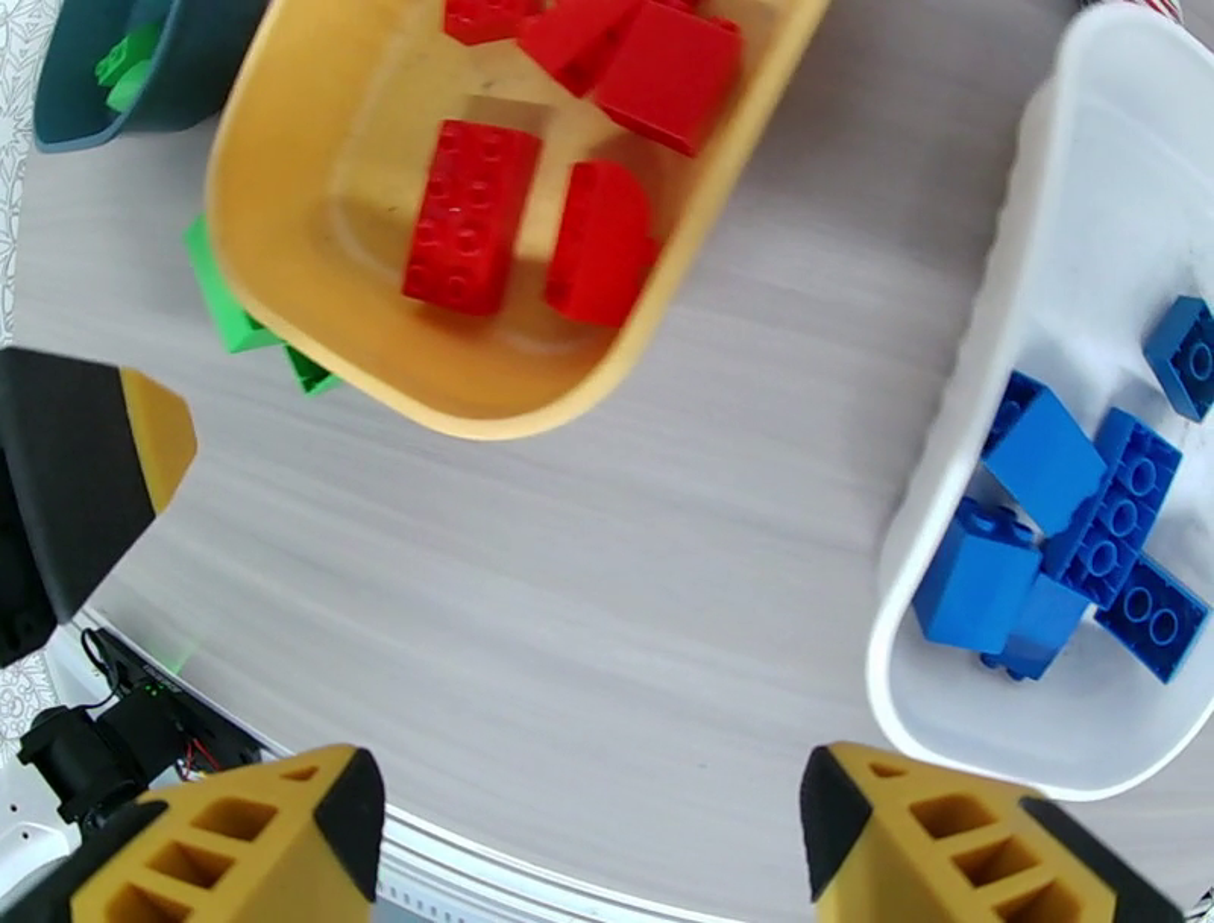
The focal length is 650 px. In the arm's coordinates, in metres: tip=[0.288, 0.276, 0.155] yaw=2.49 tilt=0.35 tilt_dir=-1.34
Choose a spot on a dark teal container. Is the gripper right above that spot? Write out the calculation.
Dark teal container: at (198, 76)
Going straight down, the gripper lands at: (720, 507)
Offset right in the image ≈ -0.210 m
Offset up in the image ≈ 0.190 m
Image right, in the arm's axes = (cos(yaw), sin(yaw)) = (cos(2.49), sin(2.49)) = (-0.795, 0.606)
Image up, in the arm's axes = (-sin(yaw), cos(yaw)) = (-0.606, -0.795)
Move = offset right × image right + offset up × image up = -0.210 × (-0.795, 0.606) + 0.190 × (-0.606, -0.795) = (0.052, -0.278) m
New position = tip + move = (0.288, 0.276) + (0.052, -0.278) = (0.340, -0.002) m
Length of the move = √(0.052² + (-0.278)²) = 0.283 m
Lined up (within 0.02 m)? 0.283 ≥ 0.02, so no
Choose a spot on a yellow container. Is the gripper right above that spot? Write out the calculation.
Yellow container: at (456, 415)
Going straight down, the gripper lands at: (720, 507)
Offset right in the image ≈ -0.064 m
Offset up in the image ≈ 0.042 m
Image right, in the arm's axes = (cos(yaw), sin(yaw)) = (cos(2.49), sin(2.49)) = (-0.795, 0.606)
Image up, in the arm's axes = (-sin(yaw), cos(yaw)) = (-0.606, -0.795)
Move = offset right × image right + offset up × image up = -0.064 × (-0.795, 0.606) + 0.042 × (-0.606, -0.795) = (0.025, -0.072) m
New position = tip + move = (0.288, 0.276) + (0.025, -0.072) = (0.313, 0.204) m
Length of the move = √(0.025² + (-0.072)²) = 0.076 m
Lined up (within 0.02 m)? 0.076 ≥ 0.02, so no
